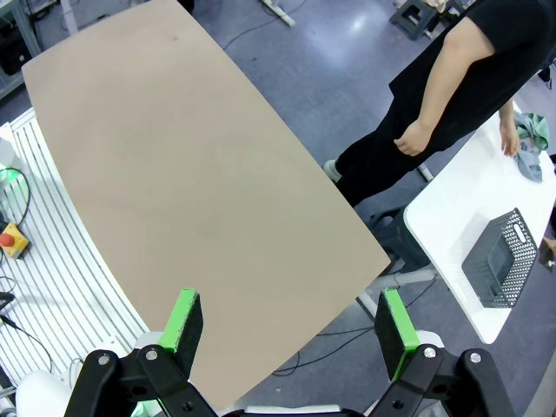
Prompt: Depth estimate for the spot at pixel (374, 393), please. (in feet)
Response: 5 feet

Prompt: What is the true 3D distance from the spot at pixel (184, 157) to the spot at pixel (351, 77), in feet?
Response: 6 feet

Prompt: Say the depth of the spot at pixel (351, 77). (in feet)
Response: 7 feet

